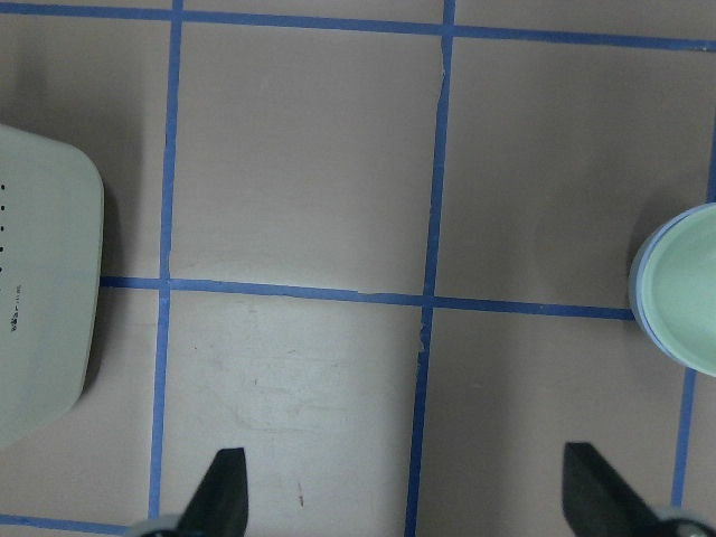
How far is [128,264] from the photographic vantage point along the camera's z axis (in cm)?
47.5

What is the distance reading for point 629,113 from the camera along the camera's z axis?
17.62 inches

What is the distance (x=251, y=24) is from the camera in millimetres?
447

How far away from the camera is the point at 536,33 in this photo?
1.449ft

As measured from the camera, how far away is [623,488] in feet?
0.370

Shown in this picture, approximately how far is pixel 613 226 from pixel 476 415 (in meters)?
0.209

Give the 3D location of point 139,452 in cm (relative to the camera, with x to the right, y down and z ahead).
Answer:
(-21.6, 17.6, 49.6)

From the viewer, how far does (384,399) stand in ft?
1.579

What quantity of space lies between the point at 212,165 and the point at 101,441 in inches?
11.13

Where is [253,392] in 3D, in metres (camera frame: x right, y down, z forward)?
(-0.105, 0.116, 0.484)

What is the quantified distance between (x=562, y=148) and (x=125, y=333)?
42.5 centimetres

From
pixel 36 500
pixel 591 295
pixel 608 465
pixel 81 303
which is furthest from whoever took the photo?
pixel 36 500

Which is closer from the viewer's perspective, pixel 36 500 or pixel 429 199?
pixel 429 199

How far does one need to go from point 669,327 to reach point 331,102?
34.7cm

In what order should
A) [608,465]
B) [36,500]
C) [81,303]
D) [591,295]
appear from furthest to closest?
[36,500], [591,295], [81,303], [608,465]

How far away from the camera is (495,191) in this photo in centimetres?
45.8

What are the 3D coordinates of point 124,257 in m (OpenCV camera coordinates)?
(-0.220, -0.008, 0.474)

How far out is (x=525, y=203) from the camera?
45.9 cm

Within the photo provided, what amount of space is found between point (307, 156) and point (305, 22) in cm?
11.2

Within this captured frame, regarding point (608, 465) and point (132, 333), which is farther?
point (132, 333)

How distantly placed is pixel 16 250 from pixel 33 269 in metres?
0.022

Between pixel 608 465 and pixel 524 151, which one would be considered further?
pixel 524 151

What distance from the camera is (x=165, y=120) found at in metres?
0.458
